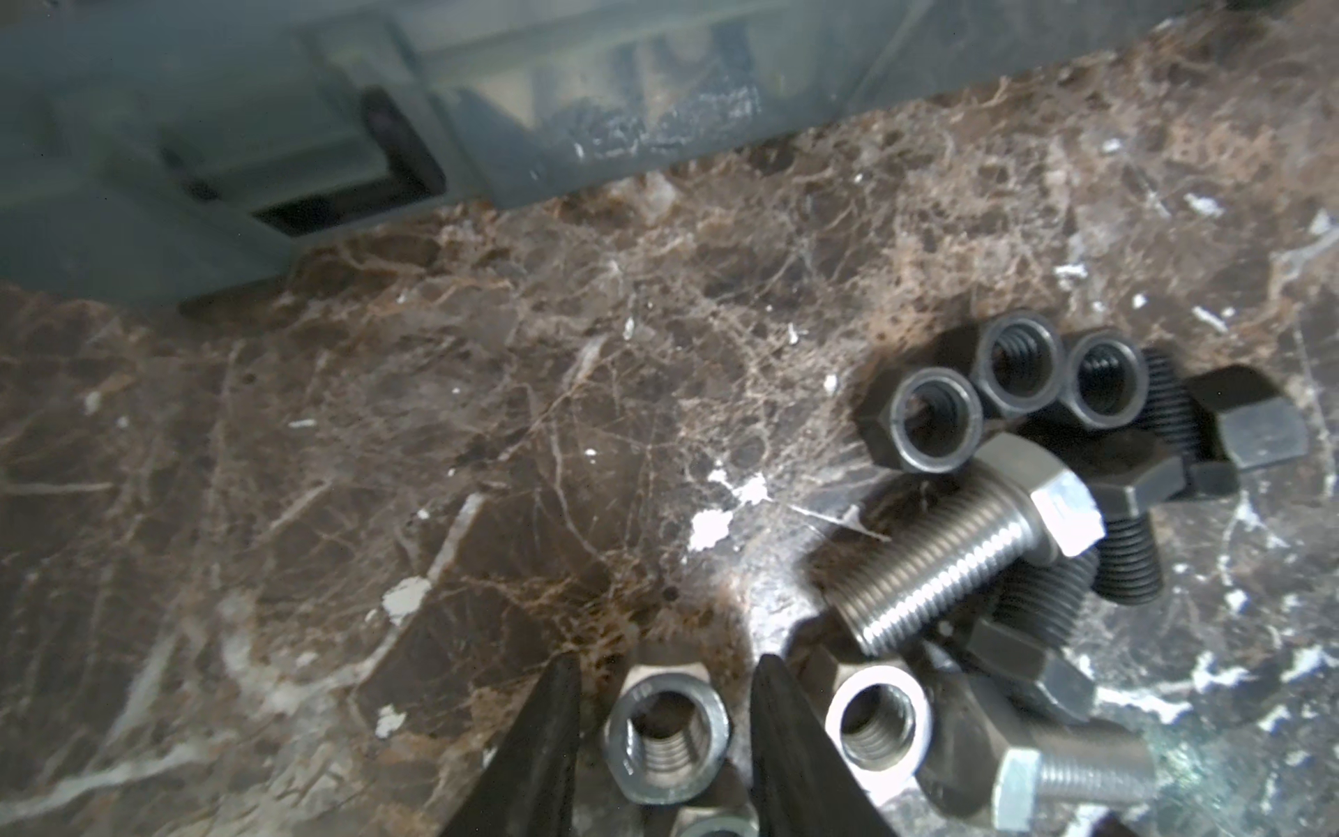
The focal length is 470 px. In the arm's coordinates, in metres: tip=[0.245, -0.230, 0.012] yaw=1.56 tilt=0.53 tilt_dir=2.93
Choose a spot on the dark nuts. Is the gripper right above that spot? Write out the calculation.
Dark nuts: pixel (1022, 363)
Where the gripper would land: (661, 688)
Gap right in the picture ≈ 0.081 m
Gap up in the picture ≈ 0.062 m
Picture right, in the arm's axes = (cos(yaw), sin(yaw)) = (cos(1.56), sin(1.56)) = (0.011, 1.000)
Picture up, in the arm's axes = (-sin(yaw), cos(yaw)) = (-1.000, 0.011)
Move = gap right × picture right + gap up × picture up = 0.081 × (0.011, 1.000) + 0.062 × (-1.000, 0.011) = (-0.061, 0.082) m
Target = tip + move = (0.245, -0.230) + (-0.061, 0.082) = (0.184, -0.148) m
Length of the move = √((-0.061)² + 0.082²) = 0.102 m
Lined up (within 0.02 m)? 0.102 ≥ 0.02, so no
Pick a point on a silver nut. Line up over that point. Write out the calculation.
Silver nut: pixel (667, 731)
Where the gripper would land: (661, 688)
Gap right in the picture ≈ 0.002 m
Gap up in the picture ≈ -0.012 m
Picture right, in the arm's axes = (cos(yaw), sin(yaw)) = (cos(1.56), sin(1.56)) = (0.011, 1.000)
Picture up, in the arm's axes = (-sin(yaw), cos(yaw)) = (-1.000, 0.011)
Move = gap right × picture right + gap up × picture up = 0.002 × (0.011, 1.000) + (-0.012) × (-1.000, 0.011) = (0.012, 0.002) m
Target = tip + move = (0.245, -0.230) + (0.012, 0.002) = (0.257, -0.228) m
Length of the move = √(0.012² + 0.002²) = 0.012 m
Lined up to begin with (within 0.02 m)? 0.012 < 0.02, so yes
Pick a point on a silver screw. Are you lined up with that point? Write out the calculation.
Silver screw: pixel (963, 552)
Where the gripper would land: (661, 688)
Gap right in the picture ≈ 0.058 m
Gap up in the picture ≈ 0.026 m
Picture right, in the arm's axes = (cos(yaw), sin(yaw)) = (cos(1.56), sin(1.56)) = (0.011, 1.000)
Picture up, in the arm's axes = (-sin(yaw), cos(yaw)) = (-1.000, 0.011)
Move = gap right × picture right + gap up × picture up = 0.058 × (0.011, 1.000) + 0.026 × (-1.000, 0.011) = (-0.025, 0.058) m
Target = tip + move = (0.245, -0.230) + (-0.025, 0.058) = (0.220, -0.172) m
Length of the move = √((-0.025)² + 0.058²) = 0.063 m
Lined up (within 0.02 m)? 0.063 ≥ 0.02, so no
